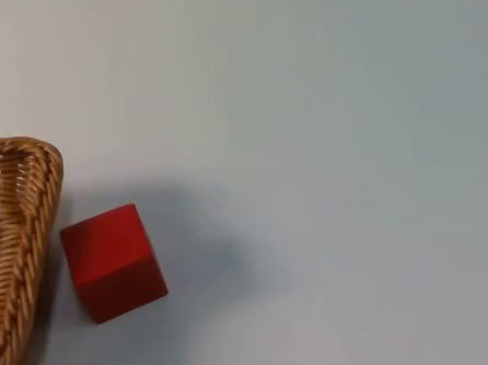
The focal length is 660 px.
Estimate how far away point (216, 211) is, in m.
0.507
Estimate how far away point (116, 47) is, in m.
0.659
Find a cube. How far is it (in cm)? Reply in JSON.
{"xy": [113, 260], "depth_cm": 41.9}
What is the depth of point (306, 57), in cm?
63.6
